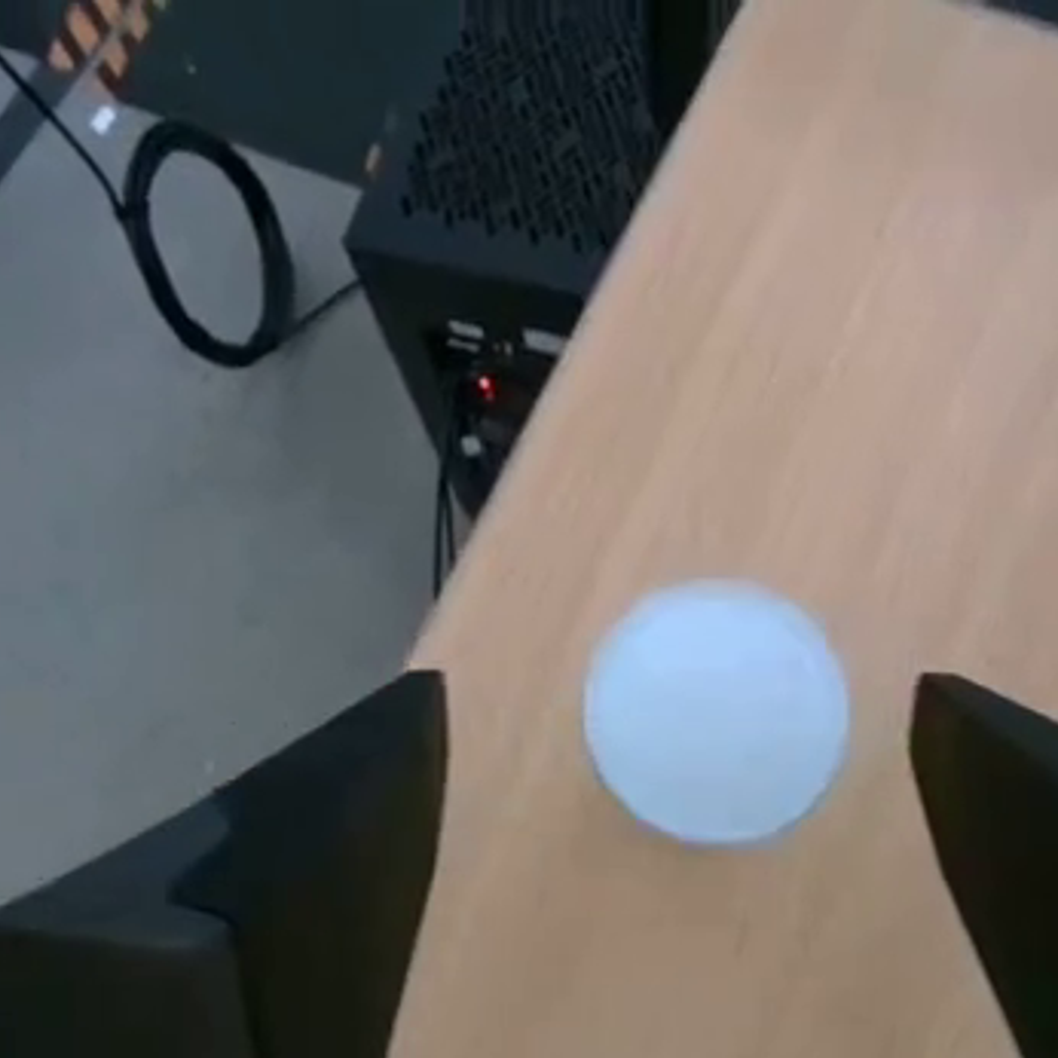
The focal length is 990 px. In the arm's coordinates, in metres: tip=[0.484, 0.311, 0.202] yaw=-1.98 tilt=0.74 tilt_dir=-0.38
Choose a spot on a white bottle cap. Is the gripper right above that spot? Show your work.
White bottle cap: at (717, 710)
Going straight down, the gripper lands at: (680, 732)
Gap right in the image ~ 0.003 m
Gap up in the image ~ -0.001 m
Image right, in the arm's axes = (cos(yaw), sin(yaw)) = (cos(-1.98), sin(-1.98)) = (-0.398, -0.917)
Image up, in the arm's axes = (-sin(yaw), cos(yaw)) = (0.917, -0.398)
Move = gap right * image right + gap up * image up = 0.003 * (-0.398, -0.917) + (-0.001) * (0.917, -0.398) = (-0.002, -0.002) m
New position = tip + move = (0.484, 0.311) + (-0.002, -0.002) = (0.482, 0.309) m
Length of the move = sqrt((-0.002)**2 + (-0.002)**2) = 0.003 m
Lined up (within 0.02 m)? 0.003 < 0.02, so yes
